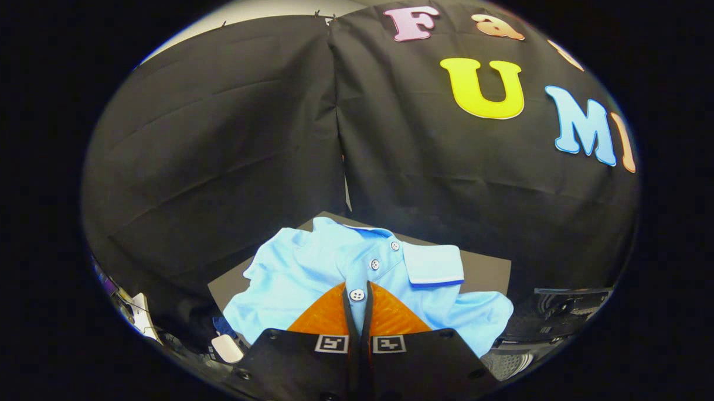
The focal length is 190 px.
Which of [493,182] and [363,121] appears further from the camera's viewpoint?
[363,121]

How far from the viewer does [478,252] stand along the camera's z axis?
2.268 ft

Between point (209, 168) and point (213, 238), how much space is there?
0.966 ft

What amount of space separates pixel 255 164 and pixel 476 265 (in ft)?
2.322

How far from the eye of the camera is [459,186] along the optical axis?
26.29 inches

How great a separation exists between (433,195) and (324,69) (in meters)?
0.793

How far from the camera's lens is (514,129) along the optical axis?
1.495ft

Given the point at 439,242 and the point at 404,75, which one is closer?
the point at 404,75

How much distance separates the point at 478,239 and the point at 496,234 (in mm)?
87

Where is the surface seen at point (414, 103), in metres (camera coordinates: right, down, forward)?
(0.216, -0.434, 0.629)

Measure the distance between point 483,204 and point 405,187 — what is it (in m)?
0.335

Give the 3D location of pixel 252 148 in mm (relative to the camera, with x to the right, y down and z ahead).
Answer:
(-369, -215, 588)

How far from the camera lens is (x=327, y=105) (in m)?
0.710

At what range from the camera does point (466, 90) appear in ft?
1.680

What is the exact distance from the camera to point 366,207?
906 millimetres

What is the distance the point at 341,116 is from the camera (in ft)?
2.454

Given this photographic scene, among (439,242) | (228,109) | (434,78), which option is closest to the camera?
(228,109)

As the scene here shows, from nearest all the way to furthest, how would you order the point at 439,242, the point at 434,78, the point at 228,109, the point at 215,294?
the point at 215,294 → the point at 228,109 → the point at 434,78 → the point at 439,242

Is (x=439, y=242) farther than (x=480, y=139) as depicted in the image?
Yes

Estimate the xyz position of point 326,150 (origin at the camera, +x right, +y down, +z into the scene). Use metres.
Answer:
(-0.127, -0.236, 0.761)

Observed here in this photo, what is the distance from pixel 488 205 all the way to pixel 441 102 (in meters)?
0.483

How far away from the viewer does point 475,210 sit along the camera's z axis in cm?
65.4

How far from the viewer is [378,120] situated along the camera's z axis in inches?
27.85
